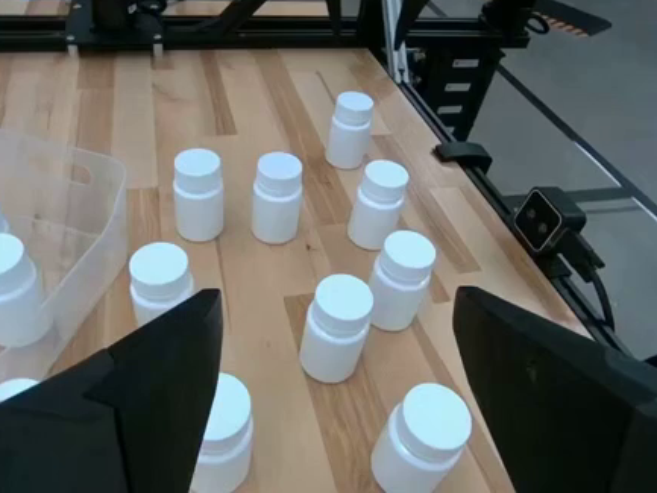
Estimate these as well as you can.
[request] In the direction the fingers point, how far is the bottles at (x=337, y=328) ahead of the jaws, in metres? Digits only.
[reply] 0.158
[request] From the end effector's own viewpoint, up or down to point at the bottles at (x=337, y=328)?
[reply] down
